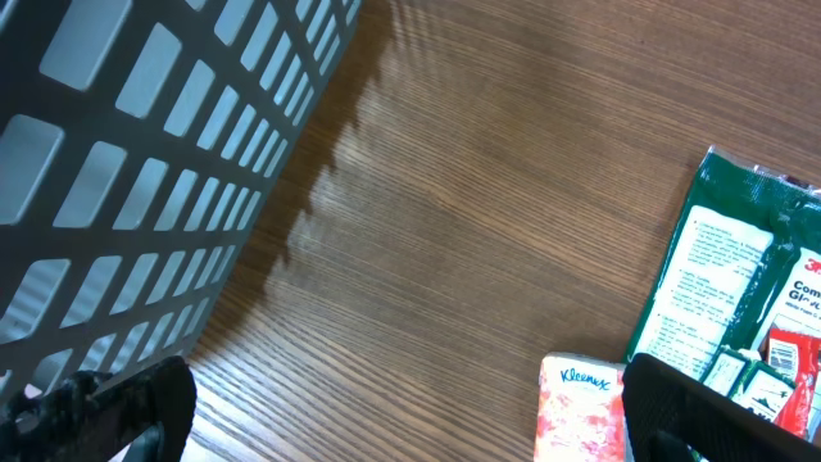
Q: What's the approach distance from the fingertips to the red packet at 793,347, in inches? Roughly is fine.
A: 5
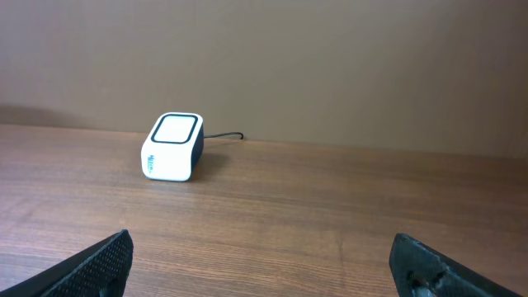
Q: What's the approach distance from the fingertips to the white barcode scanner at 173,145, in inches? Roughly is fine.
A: 14
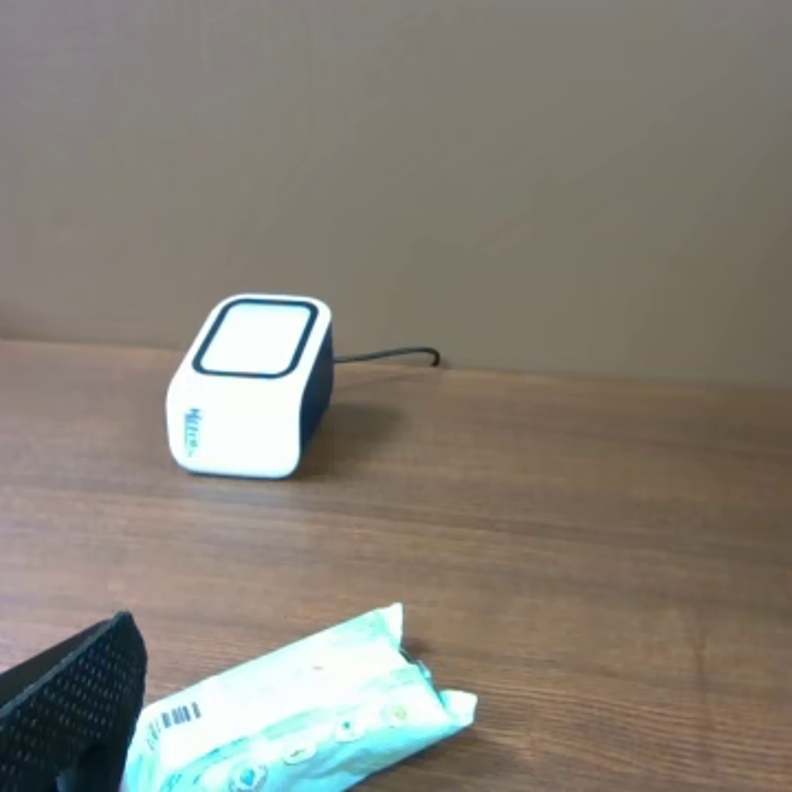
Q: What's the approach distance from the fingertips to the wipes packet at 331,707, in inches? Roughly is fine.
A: 5
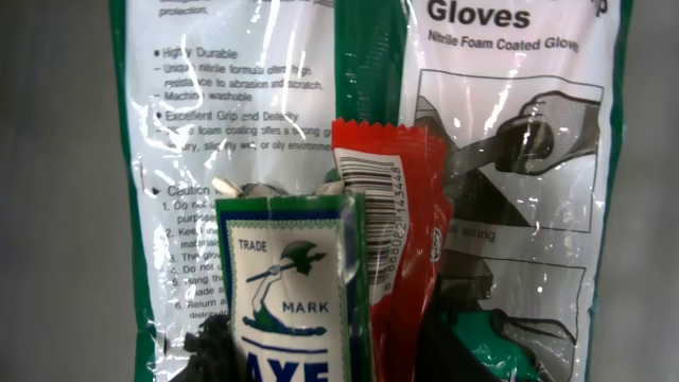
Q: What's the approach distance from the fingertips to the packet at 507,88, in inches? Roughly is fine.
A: 1
